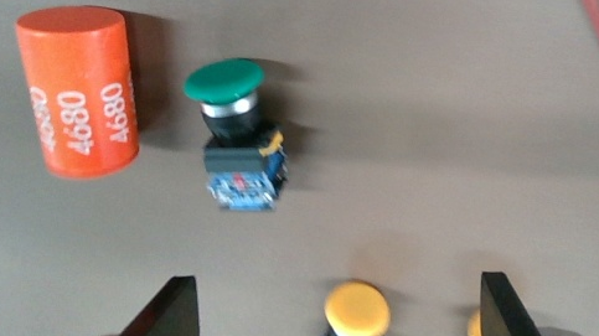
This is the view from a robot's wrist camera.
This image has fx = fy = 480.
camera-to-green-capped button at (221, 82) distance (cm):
23.5
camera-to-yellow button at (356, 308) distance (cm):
29.4
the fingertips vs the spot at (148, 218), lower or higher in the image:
lower
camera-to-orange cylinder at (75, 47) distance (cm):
22.3
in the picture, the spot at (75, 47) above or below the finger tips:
above
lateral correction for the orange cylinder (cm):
left 12.9
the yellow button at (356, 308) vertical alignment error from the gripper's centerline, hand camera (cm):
down 7.4
